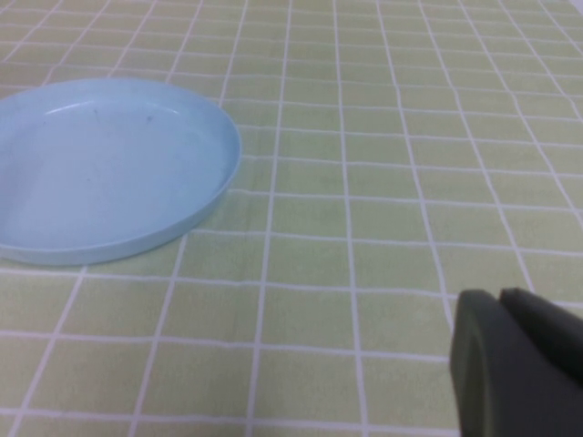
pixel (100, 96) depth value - 43.6cm
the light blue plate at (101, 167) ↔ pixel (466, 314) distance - 32.5cm
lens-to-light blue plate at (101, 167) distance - 38.0cm
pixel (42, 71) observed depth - 49.1cm
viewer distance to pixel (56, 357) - 26.9cm
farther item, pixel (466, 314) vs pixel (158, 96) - pixel (158, 96)
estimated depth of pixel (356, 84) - 49.3cm
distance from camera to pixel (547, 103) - 47.8cm
